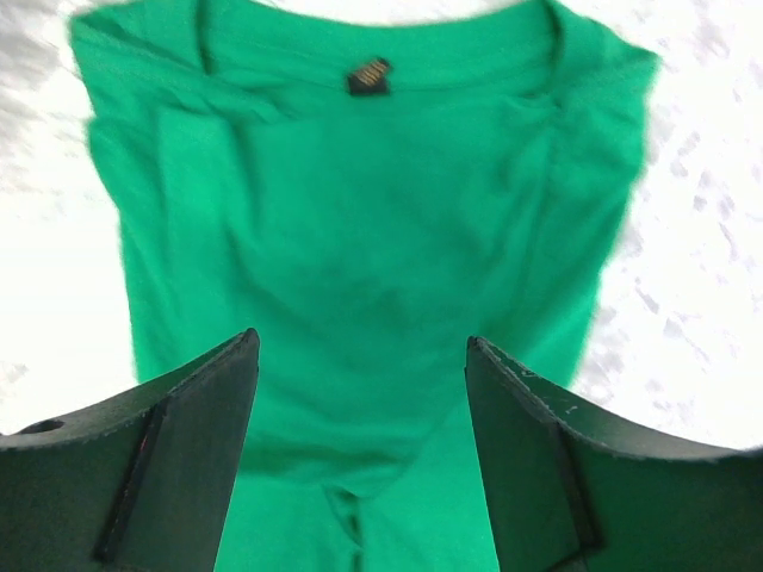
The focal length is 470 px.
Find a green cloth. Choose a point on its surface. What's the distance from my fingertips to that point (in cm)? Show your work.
Where the fingertips would meet: at (361, 344), depth ≈ 14.9 cm
Green cloth: at (377, 231), depth ≈ 21.0 cm
Forward = object depth - fingertip depth = 21.0 - 14.9 = 6.1 cm
Right of the fingertips ≈ 0.5 cm
Down from the fingertips ≈ -4.3 cm
Total distance = √(forward² + right² + down²) = √(6.1² + 0.5² + (-4.3)²) = 7.5 cm
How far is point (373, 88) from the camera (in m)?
0.19
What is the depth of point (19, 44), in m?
0.17
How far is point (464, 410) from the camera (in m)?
0.24
